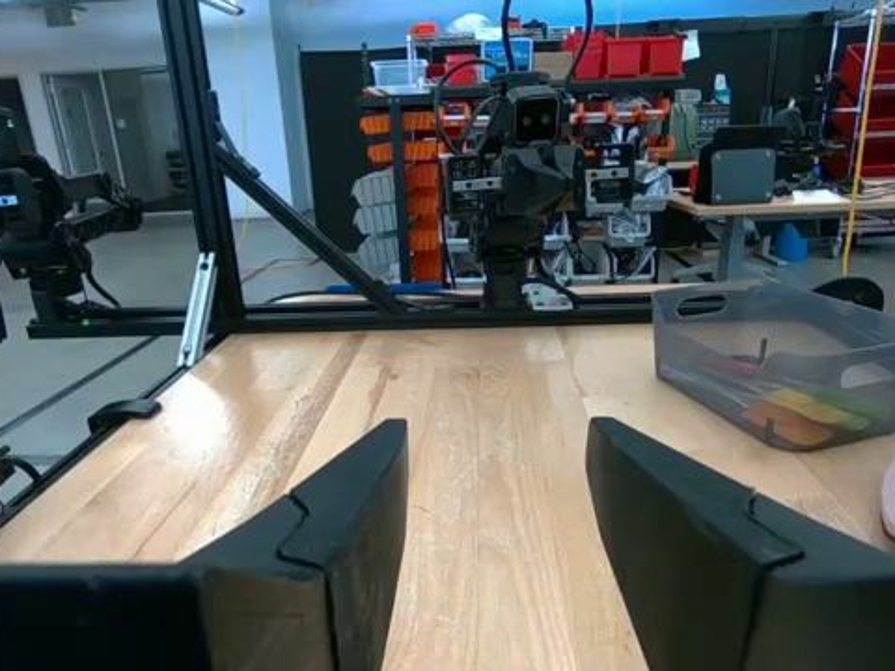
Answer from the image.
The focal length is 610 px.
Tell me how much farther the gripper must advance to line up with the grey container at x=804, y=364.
Approx. 0.302 metres.

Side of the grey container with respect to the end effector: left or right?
Right.

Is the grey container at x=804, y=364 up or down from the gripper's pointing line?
Down.

